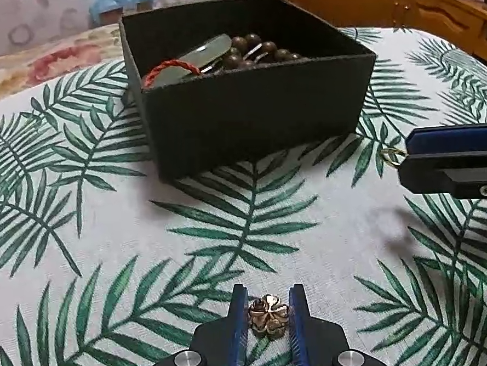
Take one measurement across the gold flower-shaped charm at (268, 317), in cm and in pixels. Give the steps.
Physical span ≈ 1.6 cm
Endpoints: (268, 294), (268, 336)
Span in the image = 336 − 294 = 42 px
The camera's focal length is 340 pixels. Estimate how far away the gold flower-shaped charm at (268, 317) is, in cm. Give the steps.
Depth = focal length × physical span ÷ span in the image = 340 × 1.6 ÷ 42 = 13.0 cm
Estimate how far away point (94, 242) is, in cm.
14.3
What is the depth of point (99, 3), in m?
1.446
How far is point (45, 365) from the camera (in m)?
0.103
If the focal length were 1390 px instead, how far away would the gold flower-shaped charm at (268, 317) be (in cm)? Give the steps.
Depth = focal length × physical span ÷ span in the image = 1390 × 1.6 ÷ 42 = 53.0 cm
